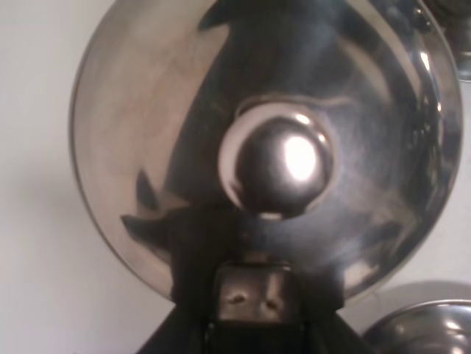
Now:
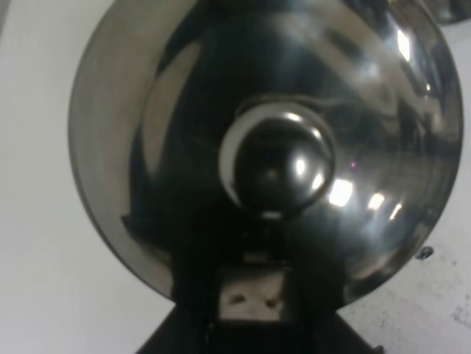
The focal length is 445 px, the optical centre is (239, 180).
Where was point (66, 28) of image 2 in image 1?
out of view
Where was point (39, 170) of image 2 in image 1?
out of view
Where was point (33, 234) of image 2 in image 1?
out of view
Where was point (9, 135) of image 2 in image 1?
out of view
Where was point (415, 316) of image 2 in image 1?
out of view
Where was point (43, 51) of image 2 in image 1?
out of view
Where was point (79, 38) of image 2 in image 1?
out of view
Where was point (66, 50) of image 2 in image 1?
out of view
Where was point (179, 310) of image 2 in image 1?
on the gripper
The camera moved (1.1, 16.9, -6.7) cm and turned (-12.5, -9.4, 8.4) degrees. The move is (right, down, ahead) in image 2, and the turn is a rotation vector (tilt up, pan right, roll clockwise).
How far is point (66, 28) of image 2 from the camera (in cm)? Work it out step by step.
Match in image 1: out of view, so can't triangulate
Estimated depth ≈ 32.8 cm
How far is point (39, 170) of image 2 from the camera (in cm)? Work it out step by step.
Match in image 1: out of view, so can't triangulate
Estimated depth ≈ 35.7 cm
